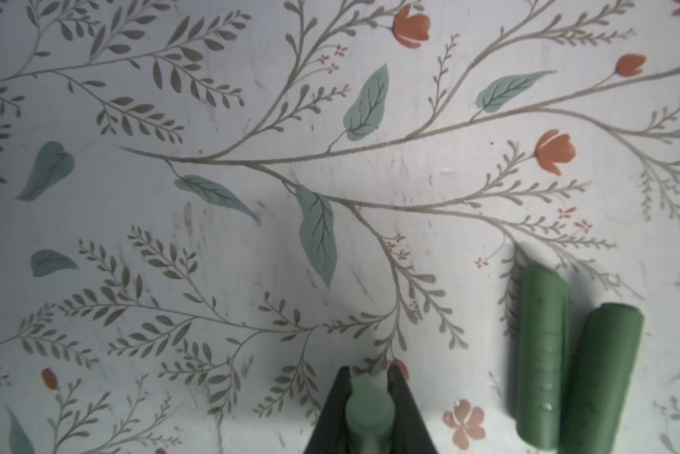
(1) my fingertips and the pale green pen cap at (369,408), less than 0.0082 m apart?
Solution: No
